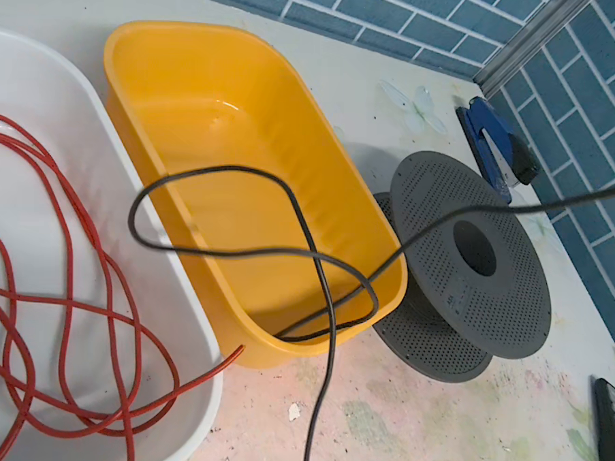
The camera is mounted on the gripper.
Query: What's the camera depth reading for point 470,409?
Result: 41.3 centimeters.
Query: Point 613,389 nearer to the lens than point 430,453? (Y/N)
Result: N
Query: Distance of point 470,409 relative to point 273,457?
Result: ~21.5 centimeters
Query: Give an estimate of the distance between point 221,363 and point 613,389.
Result: About 54.4 centimeters, straight-line.
Query: Am I right that point 323,427 is closer to the camera than point 221,363, or not? (Y/N)
Result: N
Query: From point 430,453, how far is point 374,154?
Result: Roughly 30.3 centimeters in a straight line.
Query: Taking 130 centimeters as the threshold, is point 374,154 beyond it from the camera? (Y/N)
Result: N
